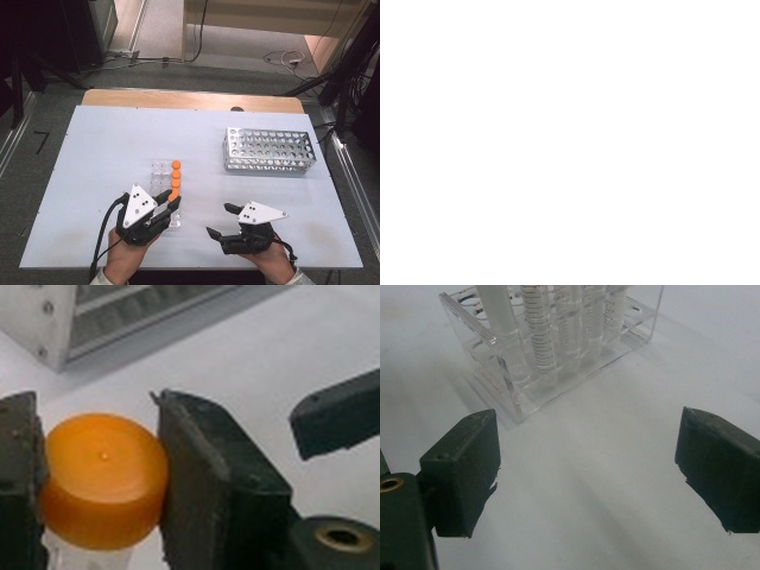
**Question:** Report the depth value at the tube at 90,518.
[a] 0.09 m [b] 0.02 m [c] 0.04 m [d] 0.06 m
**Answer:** a

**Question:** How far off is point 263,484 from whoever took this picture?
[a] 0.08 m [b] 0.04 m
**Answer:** a

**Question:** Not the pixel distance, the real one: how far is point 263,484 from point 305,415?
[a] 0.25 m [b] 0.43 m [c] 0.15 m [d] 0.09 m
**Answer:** c

